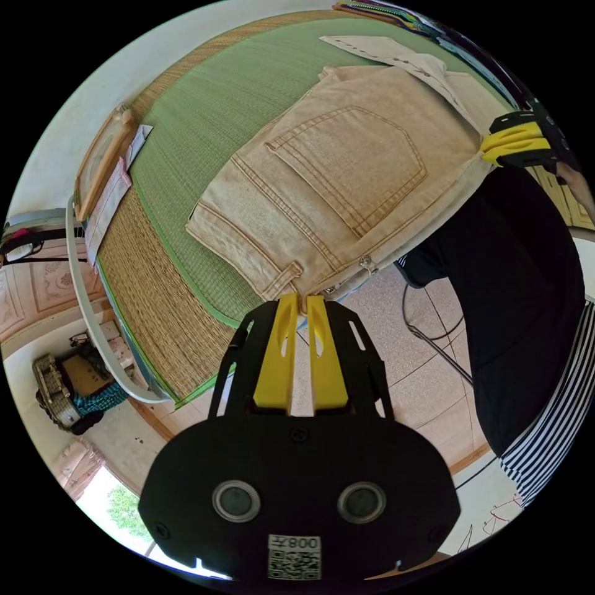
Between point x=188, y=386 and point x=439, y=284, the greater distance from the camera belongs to point x=439, y=284.
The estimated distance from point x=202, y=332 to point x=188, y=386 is 16.5 centimetres.
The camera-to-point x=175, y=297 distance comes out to 28.4 centimetres.
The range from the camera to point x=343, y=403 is 6.2 centimetres.
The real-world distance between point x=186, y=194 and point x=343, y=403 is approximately 36.4 centimetres.
